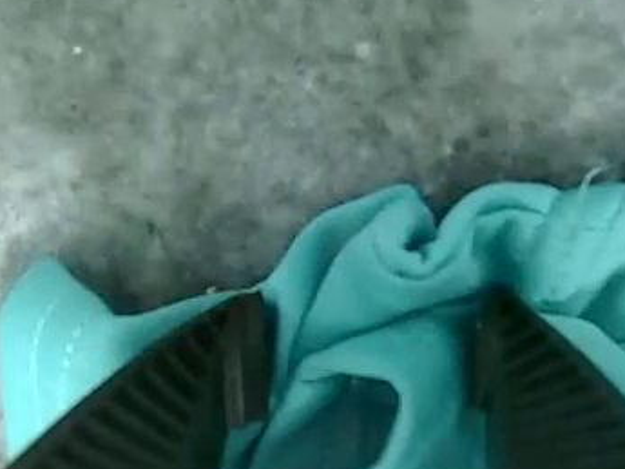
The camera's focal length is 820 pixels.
**Question:** Does the collar seen at (535, 234) lie beyond 9 inches of the camera? Yes or no?
**Answer:** no

**Question:** Not the pixel distance, the real one: how far is the point at (196, 247) from the collar seen at (535, 234), in inches? Reply in plain English.
**Answer:** The vector from the point at (196, 247) to the collar seen at (535, 234) has a length of 2.0 inches.

**Question:** Range to the point at (343, 238), in inches? Reply in plain English.
**Answer:** The image puts the point at (343, 238) at a depth of 4.7 inches.

**Question:** Given 3 inches, is the point at (352, 24) nearer the camera than that? Yes or no?
**Answer:** no

**Question:** From this vantage point, how far off is the point at (270, 24), in inches? Reply in plain English.
**Answer:** Looking through the camera, the point at (270, 24) is about 4.4 inches away.

**Question:** How far away does the point at (544, 133) sit from the point where this was shot, in inches? Reply in plain English.
**Answer:** In camera coordinates, the point at (544, 133) has a depth of 4.8 inches.

